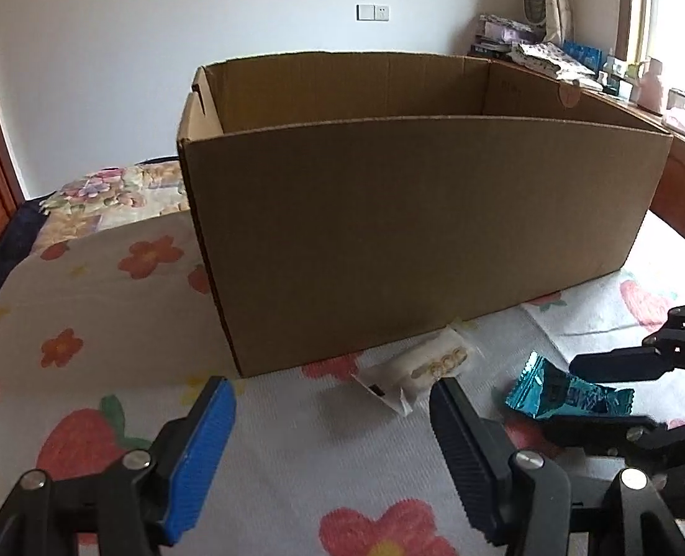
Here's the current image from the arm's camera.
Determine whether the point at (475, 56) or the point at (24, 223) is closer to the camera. The point at (24, 223) is the nearer one.
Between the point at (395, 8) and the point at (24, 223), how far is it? About 183.4 cm, straight-line.
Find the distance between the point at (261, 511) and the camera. That's 13.0 cm.
